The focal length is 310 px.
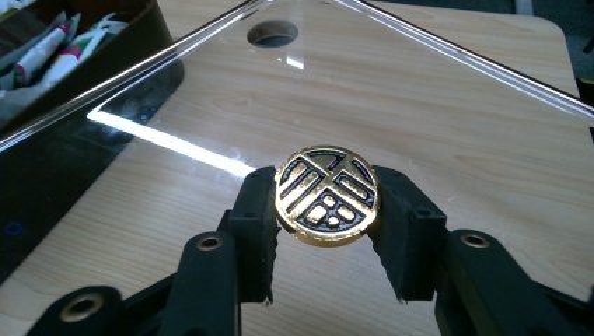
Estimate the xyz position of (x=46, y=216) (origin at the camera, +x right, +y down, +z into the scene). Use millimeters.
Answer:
(-146, 28, 176)

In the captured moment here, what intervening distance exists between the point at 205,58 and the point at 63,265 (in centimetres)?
19.5

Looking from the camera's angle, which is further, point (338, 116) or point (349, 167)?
point (338, 116)

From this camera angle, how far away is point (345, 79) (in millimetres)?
248

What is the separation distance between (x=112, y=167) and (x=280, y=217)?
174 millimetres

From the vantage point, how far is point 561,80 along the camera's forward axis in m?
0.23

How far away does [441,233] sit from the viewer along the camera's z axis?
7.0cm

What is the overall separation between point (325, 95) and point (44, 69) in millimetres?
202

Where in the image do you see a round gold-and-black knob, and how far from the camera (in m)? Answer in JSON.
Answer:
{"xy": [327, 193], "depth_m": 0.087}

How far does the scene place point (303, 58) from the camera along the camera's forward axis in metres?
0.27

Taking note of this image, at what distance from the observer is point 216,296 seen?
52mm

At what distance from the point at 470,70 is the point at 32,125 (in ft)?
0.97

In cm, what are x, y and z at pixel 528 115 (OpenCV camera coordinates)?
(16.4, -3.7, 21.4)

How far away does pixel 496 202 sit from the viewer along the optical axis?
17.7 centimetres

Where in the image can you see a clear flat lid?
[434,98]

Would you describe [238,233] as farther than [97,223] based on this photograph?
No

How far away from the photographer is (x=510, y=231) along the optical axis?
0.17 m

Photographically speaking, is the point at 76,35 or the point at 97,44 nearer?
the point at 97,44

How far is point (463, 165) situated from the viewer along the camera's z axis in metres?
0.19
